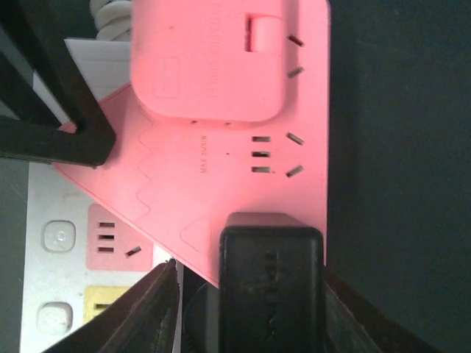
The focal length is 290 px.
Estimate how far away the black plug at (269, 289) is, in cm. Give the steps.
True size ≈ 2.7 cm
Edge pixels: (219, 289), (325, 289)
Size in pixels = 325 − 219 = 106 px
Distance from the camera = focal length × true size ÷ size in pixels = 290 × 2.7 ÷ 106 = 7.4 cm
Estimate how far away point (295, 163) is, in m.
0.122
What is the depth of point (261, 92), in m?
0.104
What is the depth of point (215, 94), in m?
0.101
